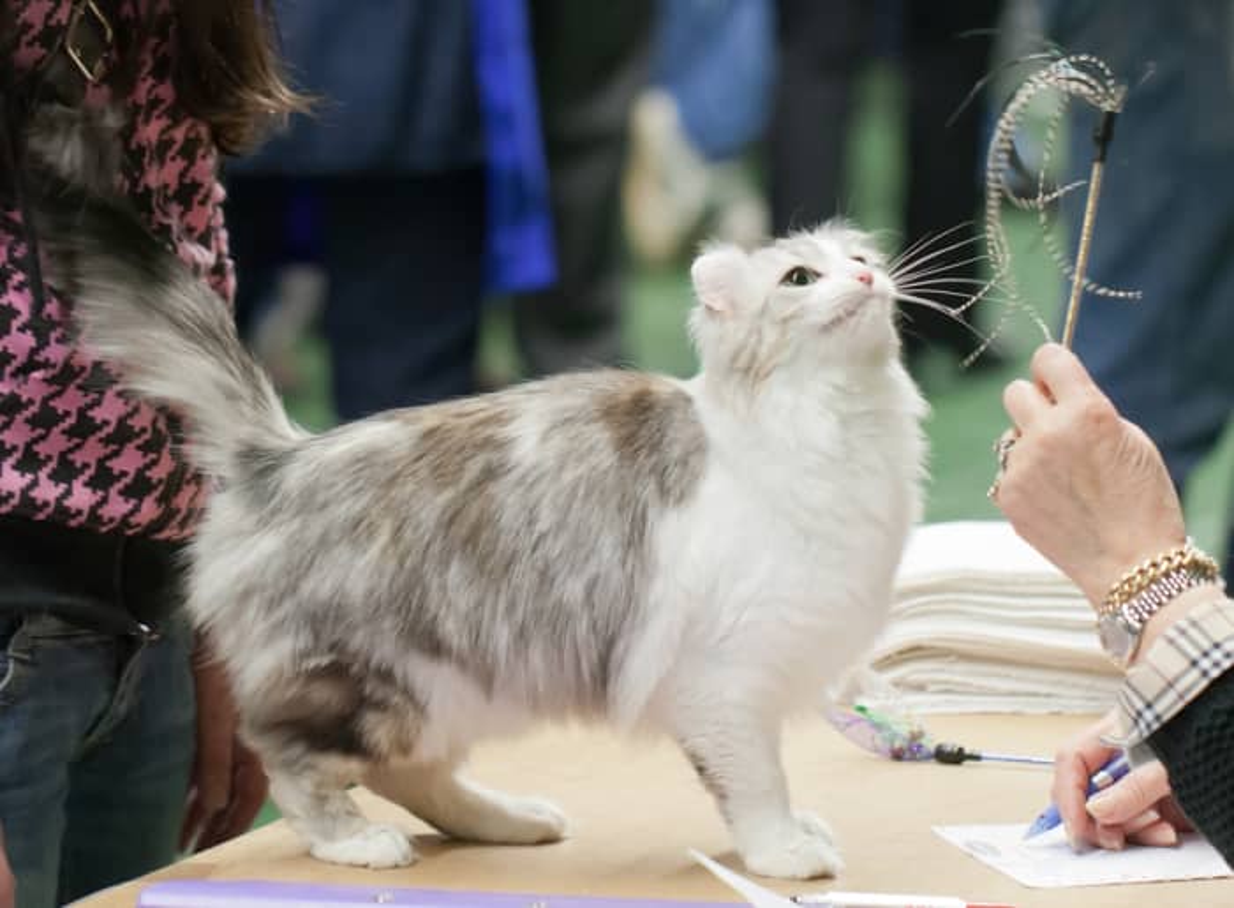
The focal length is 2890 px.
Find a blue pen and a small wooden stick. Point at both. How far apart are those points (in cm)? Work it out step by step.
Blue pen: pixel (1093, 787), depth ~ 154.6 cm
Small wooden stick: pixel (1088, 223), depth ~ 151.8 cm
Offset in the image plane ~ 30.0 cm
Depth offset = 154.6 - 151.8 = 2.8 cm
Total distance = sqrt(offset in the image plane**2 + depth offset**2) = sqrt(30.0**2 + 2.8**2) = 30.1 cm
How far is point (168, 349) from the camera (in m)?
1.551
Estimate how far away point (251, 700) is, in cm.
152.1
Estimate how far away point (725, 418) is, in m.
1.521
